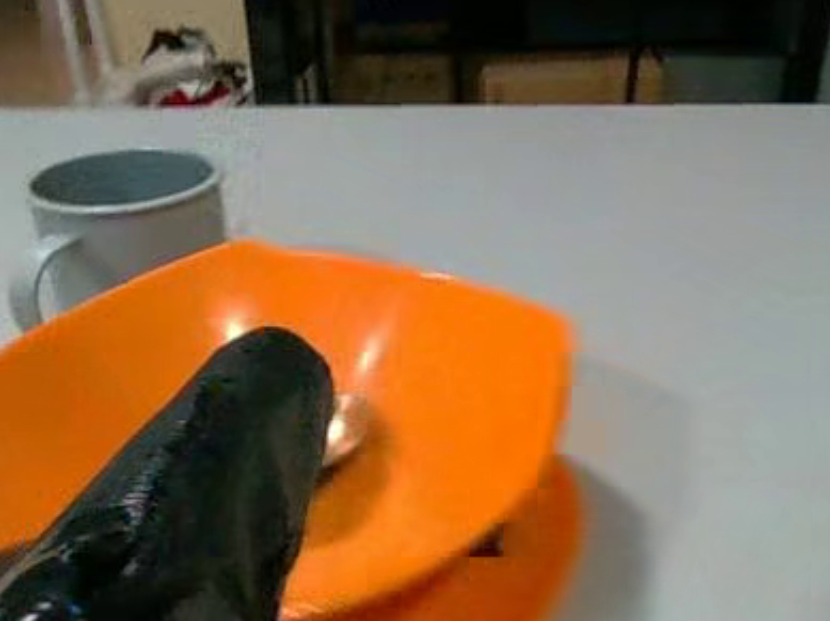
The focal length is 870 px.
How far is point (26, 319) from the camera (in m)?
0.330
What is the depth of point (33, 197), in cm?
34.4
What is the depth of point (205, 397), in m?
0.078
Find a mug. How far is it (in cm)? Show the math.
Pixel: (122, 212)
Edge pixels: (29, 252), (216, 168)
Size in the image = √((216 - 29)² + (252 - 168)²) = 205 px
True size ≈ 8.7 cm
Depth = focal length · true size / size in the image = 870 · 8.7 / 205 = 36.9 cm
